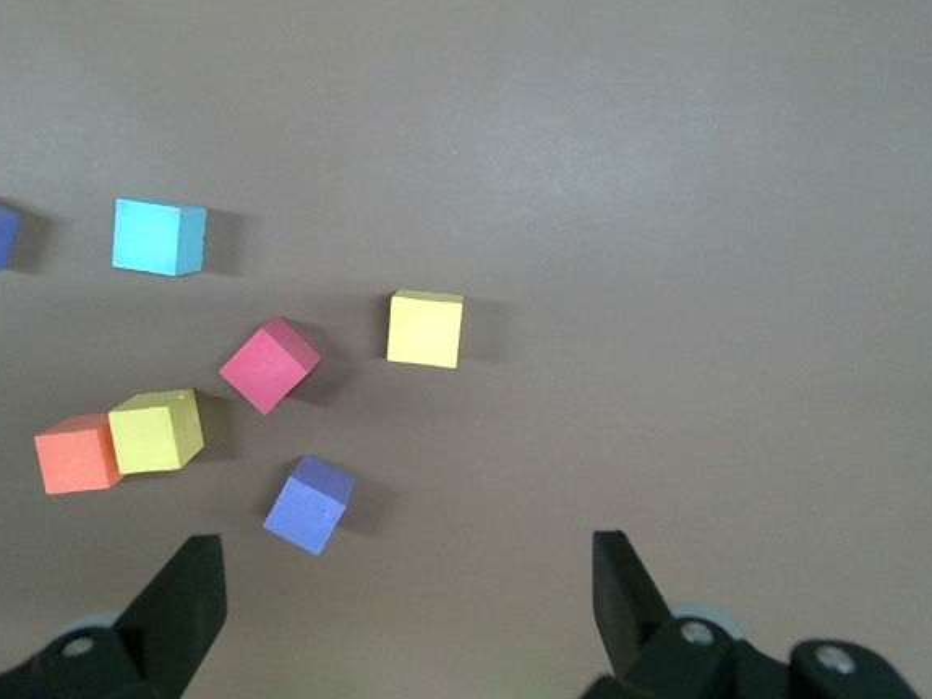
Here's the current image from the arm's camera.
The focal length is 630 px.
After swapping the yellow block @ x=423, y=318 with the pink block @ x=276, y=359, is the pink block @ x=276, y=359 on the right or left side of the yellow block @ x=423, y=318, as seen by the camera?
A: right B: left
A
Which side of the frame, left or right, is free of the pink block @ x=276, y=359?
A: left B: right
B
